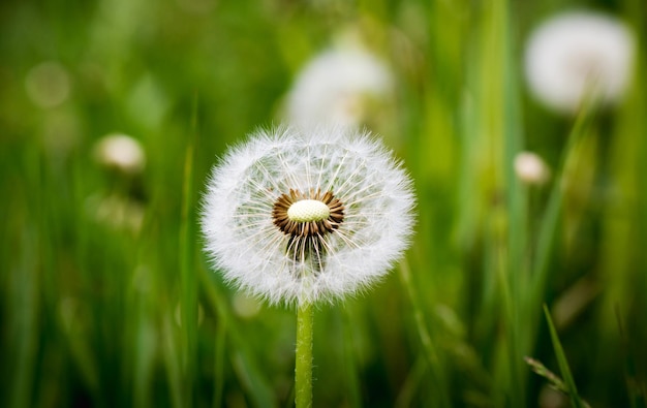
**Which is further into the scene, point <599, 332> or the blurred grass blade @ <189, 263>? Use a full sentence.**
In this photo, of point <599, 332> and the blurred grass blade @ <189, 263>, the more distant one is point <599, 332>.

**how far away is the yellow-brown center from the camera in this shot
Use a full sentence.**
The yellow-brown center is at a depth of 7.9 inches.

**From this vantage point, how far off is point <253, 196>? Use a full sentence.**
From where the picture was taken, point <253, 196> is about 8.9 inches away.

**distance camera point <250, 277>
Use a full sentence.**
Relative to the camera, point <250, 277> sits at a depth of 8.4 inches.

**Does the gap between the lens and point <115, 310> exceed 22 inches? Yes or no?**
No.

